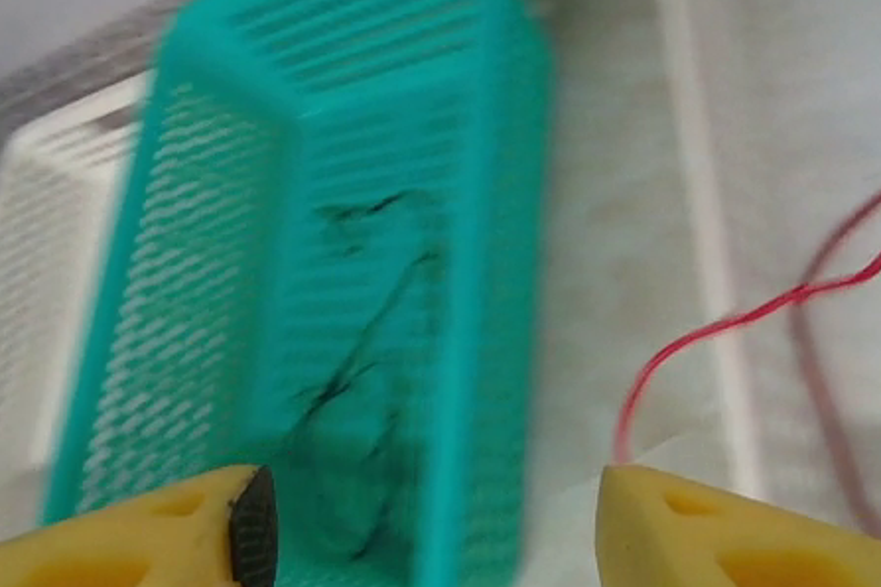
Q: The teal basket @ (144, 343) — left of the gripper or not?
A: yep
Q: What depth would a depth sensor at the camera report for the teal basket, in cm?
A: 43.9 cm
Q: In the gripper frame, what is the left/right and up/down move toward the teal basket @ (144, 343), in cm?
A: left 16.1 cm, then down 18.6 cm
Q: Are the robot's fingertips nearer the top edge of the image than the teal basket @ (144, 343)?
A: nope
